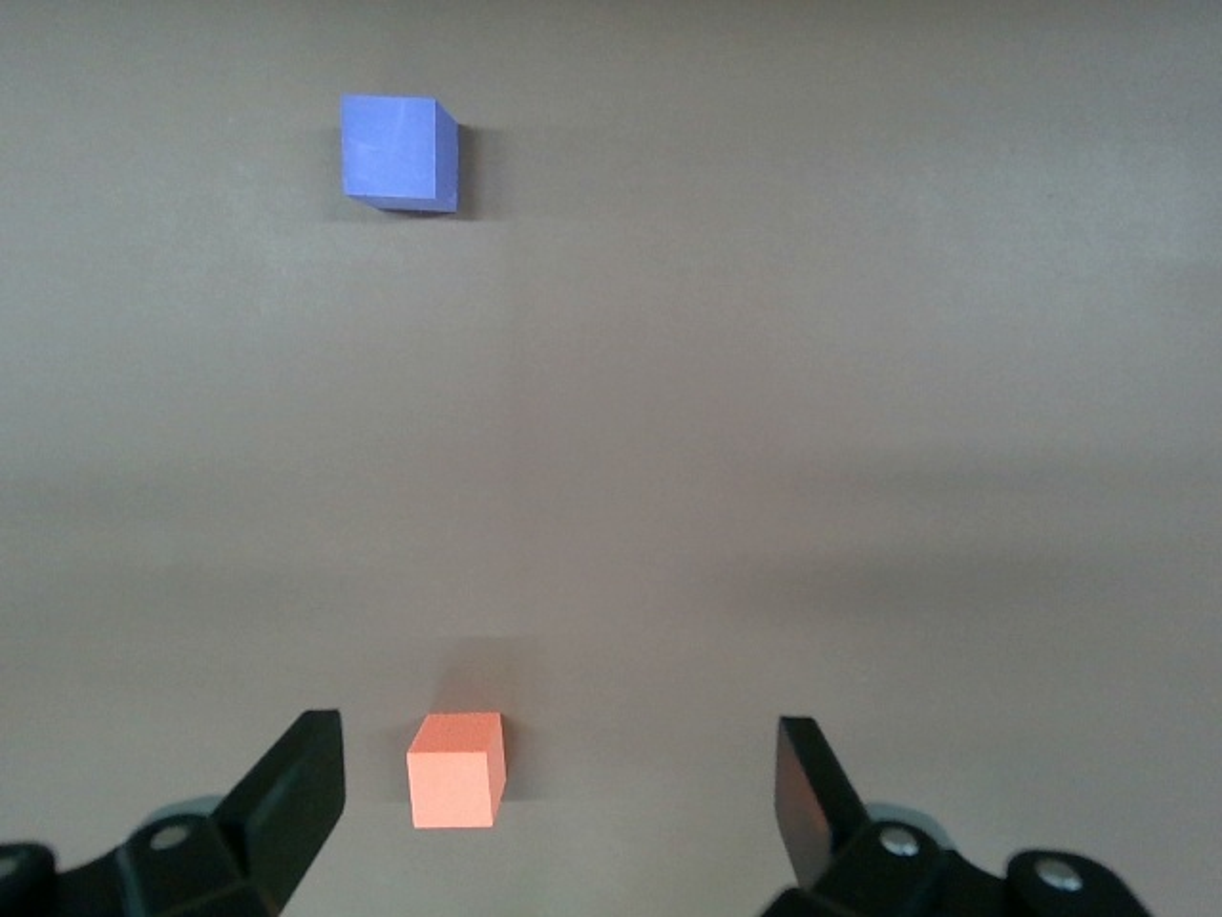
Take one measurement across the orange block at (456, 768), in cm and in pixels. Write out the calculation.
Physical size ≈ 8.3 cm
Endpoints: (456, 713), (456, 826)
Size in pixels = 826 − 713 = 113 px
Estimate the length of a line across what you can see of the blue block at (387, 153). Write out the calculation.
Physical size ≈ 7.4 cm
Endpoints: (342, 153), (457, 153)
Size in pixels = 457 − 342 = 115 px
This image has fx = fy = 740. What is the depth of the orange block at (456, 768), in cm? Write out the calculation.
Depth = focal length × physical size / size in pixels = 740 × 8.3 / 113 = 54.4 cm
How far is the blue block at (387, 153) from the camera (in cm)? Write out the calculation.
Depth = focal length × physical size / size in pixels = 740 × 7.4 / 115 = 47.6 cm
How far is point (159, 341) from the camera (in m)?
0.55
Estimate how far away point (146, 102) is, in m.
0.52
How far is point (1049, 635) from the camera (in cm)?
58.3
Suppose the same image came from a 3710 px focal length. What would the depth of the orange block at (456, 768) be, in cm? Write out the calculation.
Depth = focal length × physical size / size in pixels = 3710 × 8.3 / 113 = 272.5 cm
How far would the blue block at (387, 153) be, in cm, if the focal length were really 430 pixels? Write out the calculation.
Depth = focal length × physical size / size in pixels = 430 × 7.4 / 115 = 27.7 cm
